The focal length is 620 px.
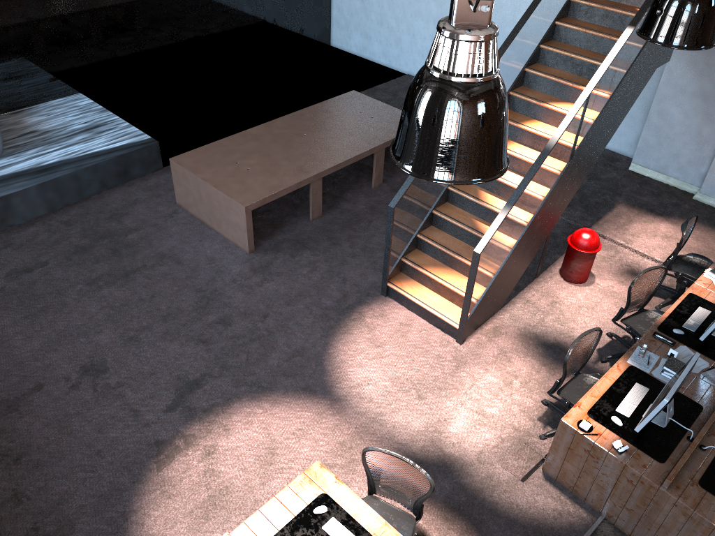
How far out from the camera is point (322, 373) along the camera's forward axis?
21.3 feet

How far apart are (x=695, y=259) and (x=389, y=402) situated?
168 inches

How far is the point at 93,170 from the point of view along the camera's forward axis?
8.82 meters

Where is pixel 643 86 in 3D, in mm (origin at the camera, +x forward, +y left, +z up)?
(7484, -3456, 2198)

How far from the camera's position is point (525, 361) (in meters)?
6.74

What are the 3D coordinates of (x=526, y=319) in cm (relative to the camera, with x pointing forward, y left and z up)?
(730, -200, -60)

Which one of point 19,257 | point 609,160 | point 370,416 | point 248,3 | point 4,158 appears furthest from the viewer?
point 248,3

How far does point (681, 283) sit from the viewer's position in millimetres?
7414

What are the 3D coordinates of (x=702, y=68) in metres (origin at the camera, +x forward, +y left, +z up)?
(8.92, -4.98, 2.88)

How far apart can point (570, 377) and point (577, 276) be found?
5.46 ft

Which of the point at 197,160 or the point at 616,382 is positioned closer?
the point at 616,382

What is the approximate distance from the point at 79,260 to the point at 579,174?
621cm

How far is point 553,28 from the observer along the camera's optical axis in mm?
7540

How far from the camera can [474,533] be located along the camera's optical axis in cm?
518

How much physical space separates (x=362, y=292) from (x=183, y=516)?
3.32 metres

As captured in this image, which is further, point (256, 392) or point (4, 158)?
point (4, 158)

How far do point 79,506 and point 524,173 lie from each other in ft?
18.6

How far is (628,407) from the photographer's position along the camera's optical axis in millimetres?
5339

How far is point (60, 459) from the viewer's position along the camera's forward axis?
18.3ft

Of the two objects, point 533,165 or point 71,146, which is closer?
point 533,165

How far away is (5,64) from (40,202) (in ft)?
9.11

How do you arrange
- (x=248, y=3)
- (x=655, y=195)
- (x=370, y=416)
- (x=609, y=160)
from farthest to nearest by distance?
(x=248, y=3) > (x=609, y=160) > (x=655, y=195) > (x=370, y=416)

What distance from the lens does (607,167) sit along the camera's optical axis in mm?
10297
